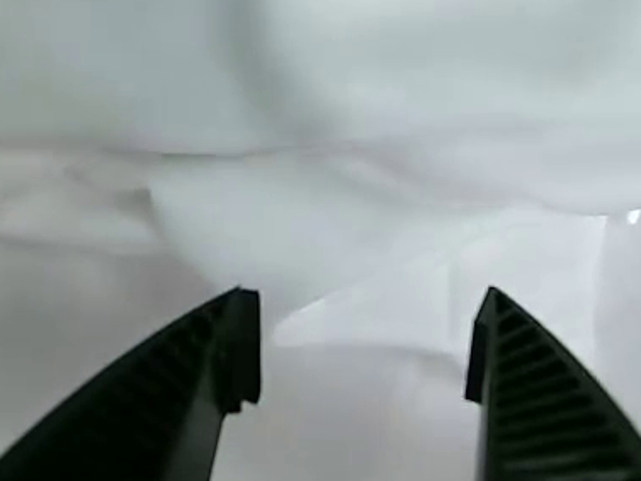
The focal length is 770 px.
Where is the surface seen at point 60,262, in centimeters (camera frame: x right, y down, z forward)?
(-7.1, 0.6, 21.0)

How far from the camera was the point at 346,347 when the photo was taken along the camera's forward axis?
0.214 metres

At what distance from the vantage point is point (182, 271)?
0.682 ft

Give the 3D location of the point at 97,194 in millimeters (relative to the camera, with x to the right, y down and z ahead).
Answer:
(-59, -12, 202)

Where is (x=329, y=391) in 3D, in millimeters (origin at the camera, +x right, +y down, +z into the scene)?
(2, 43, 219)

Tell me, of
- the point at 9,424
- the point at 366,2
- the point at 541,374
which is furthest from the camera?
the point at 9,424

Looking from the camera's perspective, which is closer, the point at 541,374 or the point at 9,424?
the point at 541,374

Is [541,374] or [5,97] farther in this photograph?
[5,97]

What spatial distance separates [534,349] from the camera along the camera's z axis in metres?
0.115

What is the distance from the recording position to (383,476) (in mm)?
227

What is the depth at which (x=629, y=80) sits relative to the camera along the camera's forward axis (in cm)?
18.5

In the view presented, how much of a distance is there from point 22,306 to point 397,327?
10.5 centimetres

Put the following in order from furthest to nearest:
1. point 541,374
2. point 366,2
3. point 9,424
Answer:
1. point 9,424
2. point 366,2
3. point 541,374

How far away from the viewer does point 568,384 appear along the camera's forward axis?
4.19 inches

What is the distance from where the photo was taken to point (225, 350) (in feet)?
0.408

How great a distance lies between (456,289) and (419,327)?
0.58 inches

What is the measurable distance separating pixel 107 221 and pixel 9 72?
0.150 feet

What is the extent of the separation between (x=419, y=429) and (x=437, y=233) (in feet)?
0.193

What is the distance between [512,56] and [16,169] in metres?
0.130

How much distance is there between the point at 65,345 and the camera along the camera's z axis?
21.8cm

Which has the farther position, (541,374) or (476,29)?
(476,29)

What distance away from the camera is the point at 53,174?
201 mm
